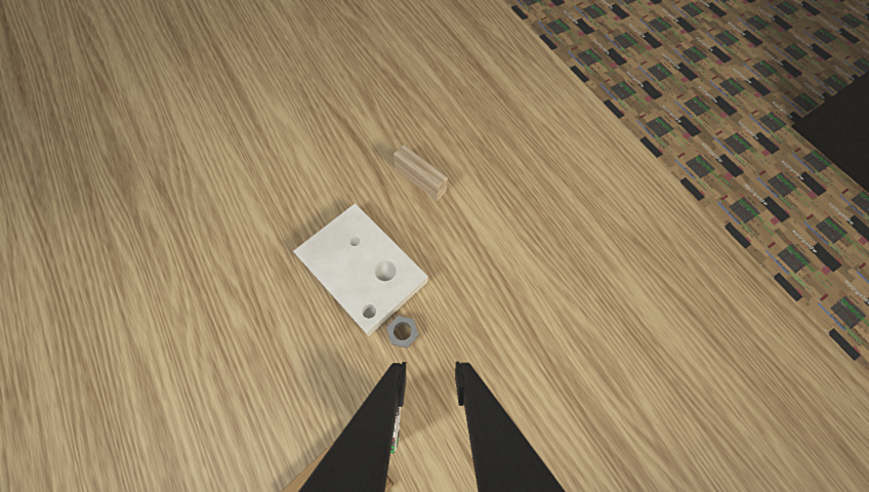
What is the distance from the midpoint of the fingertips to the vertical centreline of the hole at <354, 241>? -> 183 millimetres
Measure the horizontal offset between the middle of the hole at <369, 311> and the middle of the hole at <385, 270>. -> 51 millimetres
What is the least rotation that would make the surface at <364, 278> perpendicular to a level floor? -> 90 deg
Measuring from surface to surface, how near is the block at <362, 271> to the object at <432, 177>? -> 84 millimetres
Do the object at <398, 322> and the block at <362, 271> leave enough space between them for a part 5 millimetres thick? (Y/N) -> Y
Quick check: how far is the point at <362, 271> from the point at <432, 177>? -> 150 millimetres
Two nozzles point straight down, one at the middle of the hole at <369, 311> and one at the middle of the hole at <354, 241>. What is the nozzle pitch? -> 89 millimetres
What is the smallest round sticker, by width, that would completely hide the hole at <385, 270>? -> 26 millimetres
